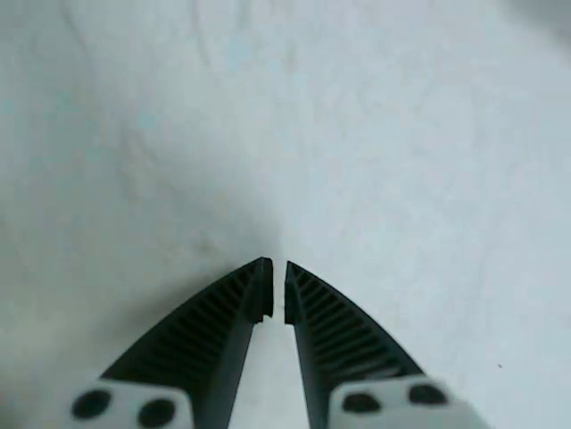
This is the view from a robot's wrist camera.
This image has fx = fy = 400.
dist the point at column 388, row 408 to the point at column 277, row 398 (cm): 6.8
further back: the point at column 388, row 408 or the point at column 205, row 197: point at column 205, row 197
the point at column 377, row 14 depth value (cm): 13.6
